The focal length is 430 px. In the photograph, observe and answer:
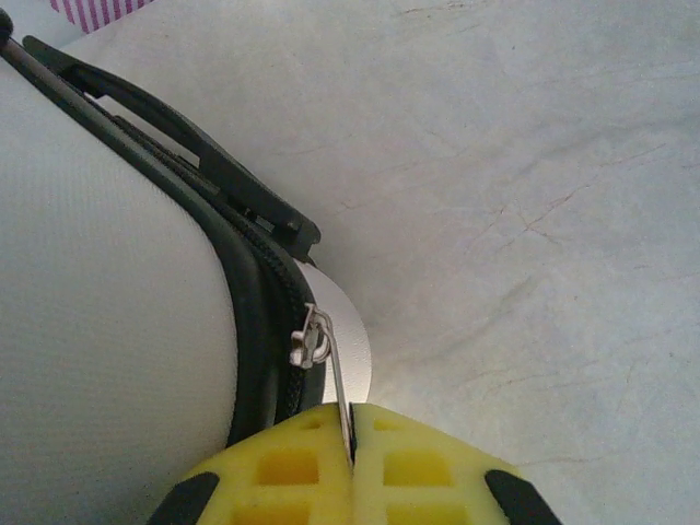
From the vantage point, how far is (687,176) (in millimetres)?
162

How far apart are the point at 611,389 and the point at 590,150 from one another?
9.6 cm

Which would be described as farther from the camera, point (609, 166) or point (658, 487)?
point (609, 166)

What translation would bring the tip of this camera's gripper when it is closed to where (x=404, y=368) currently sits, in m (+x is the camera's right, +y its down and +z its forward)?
(0.025, 0.011, 0.099)

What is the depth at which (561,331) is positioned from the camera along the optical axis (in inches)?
6.68

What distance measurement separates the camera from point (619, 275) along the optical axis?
165 mm

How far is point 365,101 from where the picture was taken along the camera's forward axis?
22.6 cm

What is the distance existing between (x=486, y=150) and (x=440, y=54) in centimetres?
5.9

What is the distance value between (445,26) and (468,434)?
0.637 ft

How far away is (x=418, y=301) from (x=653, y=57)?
5.49 inches

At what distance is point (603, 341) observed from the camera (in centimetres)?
16.3

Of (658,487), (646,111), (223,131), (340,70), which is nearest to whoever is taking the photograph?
(658,487)

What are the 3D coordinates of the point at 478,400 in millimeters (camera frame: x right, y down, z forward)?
(55, 57, 177)

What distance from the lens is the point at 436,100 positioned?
0.210m

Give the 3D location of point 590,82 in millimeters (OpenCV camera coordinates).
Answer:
(105, -78, 183)

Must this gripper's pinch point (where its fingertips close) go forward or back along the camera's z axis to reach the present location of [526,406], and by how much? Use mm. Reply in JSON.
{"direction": "forward", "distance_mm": 77}

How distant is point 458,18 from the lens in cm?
21.4

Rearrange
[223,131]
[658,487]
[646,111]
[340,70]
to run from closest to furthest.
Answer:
1. [658,487]
2. [646,111]
3. [340,70]
4. [223,131]

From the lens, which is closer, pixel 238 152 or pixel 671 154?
pixel 671 154

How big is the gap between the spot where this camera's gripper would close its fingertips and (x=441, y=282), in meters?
0.111

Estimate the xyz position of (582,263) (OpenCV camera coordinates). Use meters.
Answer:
(0.095, 0.000, 0.171)

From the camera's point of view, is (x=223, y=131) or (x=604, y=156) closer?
(x=604, y=156)

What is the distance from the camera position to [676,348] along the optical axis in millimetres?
154

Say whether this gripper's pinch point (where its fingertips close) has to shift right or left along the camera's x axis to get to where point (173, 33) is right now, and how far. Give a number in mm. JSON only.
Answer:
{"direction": "left", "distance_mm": 122}

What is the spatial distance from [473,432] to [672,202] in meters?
0.118

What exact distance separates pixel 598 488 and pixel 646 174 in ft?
0.397

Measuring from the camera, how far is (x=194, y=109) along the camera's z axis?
277 mm
